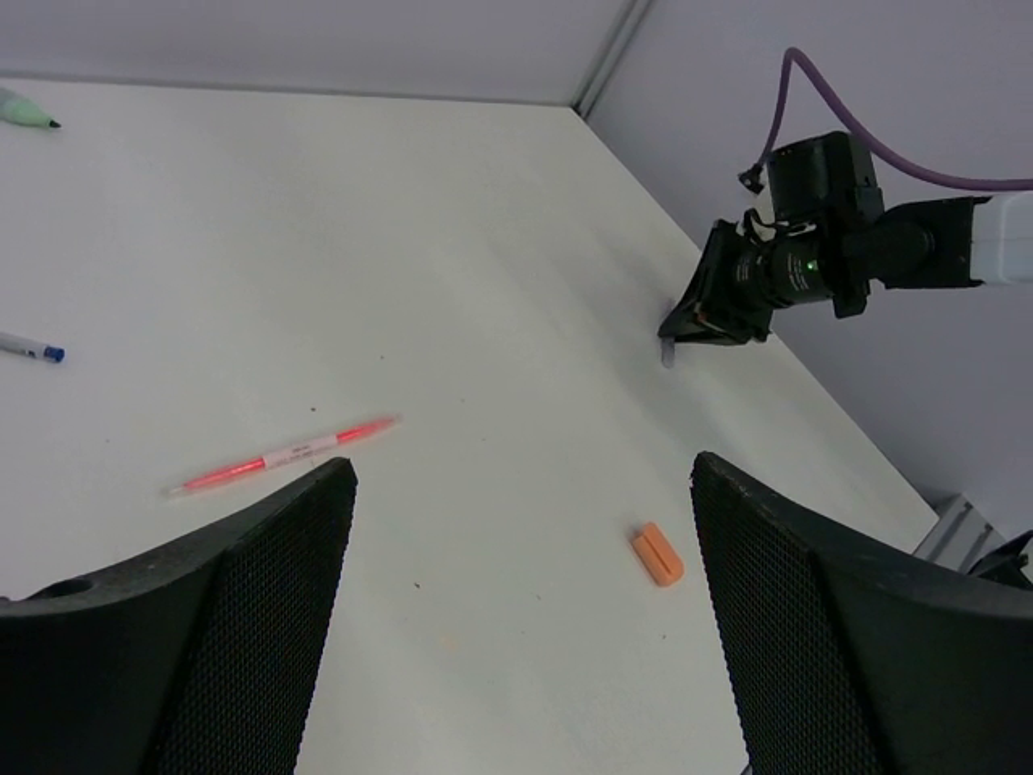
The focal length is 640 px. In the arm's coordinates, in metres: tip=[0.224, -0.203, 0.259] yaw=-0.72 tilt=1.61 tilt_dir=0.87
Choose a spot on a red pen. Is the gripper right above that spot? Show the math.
Red pen: pixel (302, 451)
Where the gripper would land: (317, 726)
Error right in the image ~ -0.043 m
Error up in the image ~ 0.155 m
Image right, in the arm's axes = (cos(yaw), sin(yaw)) = (cos(-0.72), sin(-0.72)) = (0.752, -0.659)
Image up, in the arm's axes = (-sin(yaw), cos(yaw)) = (0.659, 0.752)
Move = error right * image right + error up * image up = -0.043 * (0.752, -0.659) + 0.155 * (0.659, 0.752) = (0.070, 0.145) m
Goal = tip + move = (0.224, -0.203) + (0.070, 0.145) = (0.294, -0.058) m
Length of the move = sqrt(0.070**2 + 0.145**2) = 0.161 m
Lined up (within 0.02 m)? 0.161 >= 0.02, so no
